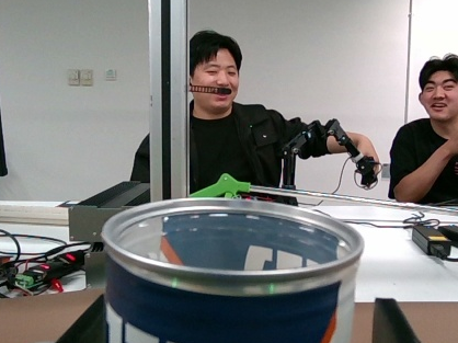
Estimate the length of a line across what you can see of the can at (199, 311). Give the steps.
Actual span ≈ 6.9 cm
Endpoints: (105, 311), (353, 311)
Span in the image = 353 − 105 = 248 px
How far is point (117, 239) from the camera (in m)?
0.124
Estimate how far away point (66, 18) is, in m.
3.212
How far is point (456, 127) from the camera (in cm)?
147.8
